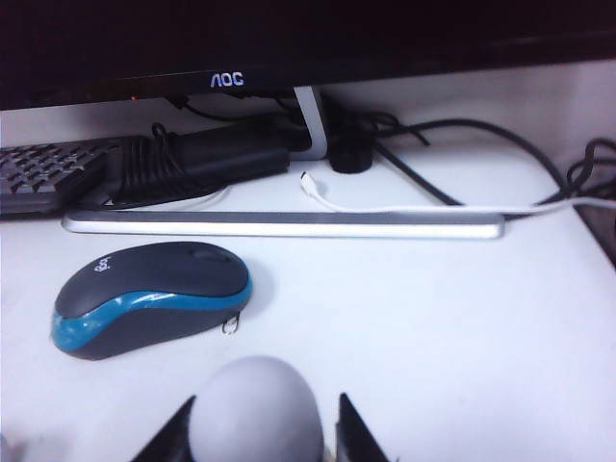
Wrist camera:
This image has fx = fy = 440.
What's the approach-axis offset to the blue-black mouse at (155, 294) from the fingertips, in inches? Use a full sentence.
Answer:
Only counting the approach direction, the blue-black mouse at (155, 294) is forward of the fingertip plane by 3.7 inches.
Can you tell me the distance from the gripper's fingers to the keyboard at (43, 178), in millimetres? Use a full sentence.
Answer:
The Euclidean distance from the gripper fingertips to the keyboard at (43, 178) is 342 millimetres.
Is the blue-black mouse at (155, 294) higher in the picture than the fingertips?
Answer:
Yes.
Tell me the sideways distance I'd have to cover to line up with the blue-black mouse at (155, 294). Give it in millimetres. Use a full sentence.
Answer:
Relative to the jaws, the side-to-side position of the blue-black mouse at (155, 294) is 66 millimetres left.
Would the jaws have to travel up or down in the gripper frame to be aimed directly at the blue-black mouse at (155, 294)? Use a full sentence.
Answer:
For pointing at the blue-black mouse at (155, 294), the required vertical shift in the gripper's own frame is down.
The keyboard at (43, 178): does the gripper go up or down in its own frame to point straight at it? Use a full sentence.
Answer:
In the gripper's frame, pointing straight at the keyboard at (43, 178) requires the gripper to move down.
